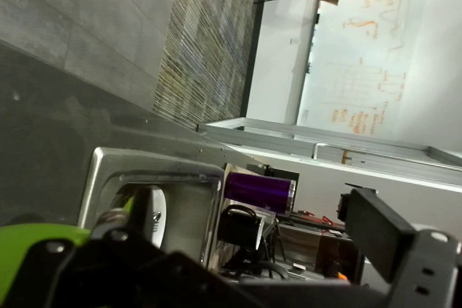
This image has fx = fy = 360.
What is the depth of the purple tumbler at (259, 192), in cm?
86.4
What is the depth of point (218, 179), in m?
0.79
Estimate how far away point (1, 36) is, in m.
1.18
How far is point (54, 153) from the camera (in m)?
0.27
